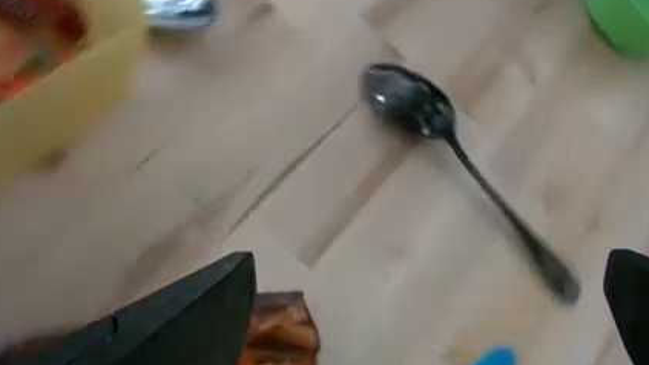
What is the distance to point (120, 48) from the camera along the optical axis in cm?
21.8

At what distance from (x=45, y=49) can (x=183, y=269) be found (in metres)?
0.12

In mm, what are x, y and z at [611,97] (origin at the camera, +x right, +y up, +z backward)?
(240, 72, -388)

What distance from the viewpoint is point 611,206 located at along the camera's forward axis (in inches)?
13.71

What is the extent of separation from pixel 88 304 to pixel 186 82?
124mm

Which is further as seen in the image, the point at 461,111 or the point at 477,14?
the point at 477,14

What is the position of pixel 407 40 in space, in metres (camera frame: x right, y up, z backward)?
(0.058, 0.099, -0.342)

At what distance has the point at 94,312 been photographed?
234mm

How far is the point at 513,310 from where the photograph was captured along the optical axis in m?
0.29

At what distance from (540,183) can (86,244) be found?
0.28 meters

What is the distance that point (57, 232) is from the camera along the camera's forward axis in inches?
9.47

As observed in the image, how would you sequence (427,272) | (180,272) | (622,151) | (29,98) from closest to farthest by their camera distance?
(29,98), (180,272), (427,272), (622,151)

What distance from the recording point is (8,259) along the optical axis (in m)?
0.23

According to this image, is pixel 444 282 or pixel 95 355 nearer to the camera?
pixel 95 355

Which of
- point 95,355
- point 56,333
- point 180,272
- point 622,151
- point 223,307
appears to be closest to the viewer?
point 95,355

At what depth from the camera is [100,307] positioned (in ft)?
0.77

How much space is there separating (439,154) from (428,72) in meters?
0.06

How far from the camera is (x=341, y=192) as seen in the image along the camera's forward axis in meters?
0.29

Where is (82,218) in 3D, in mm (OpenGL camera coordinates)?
(-111, -17, -246)

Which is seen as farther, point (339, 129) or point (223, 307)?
point (339, 129)

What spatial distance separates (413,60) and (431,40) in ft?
0.09

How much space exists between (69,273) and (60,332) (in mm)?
25

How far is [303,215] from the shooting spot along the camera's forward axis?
0.911 ft
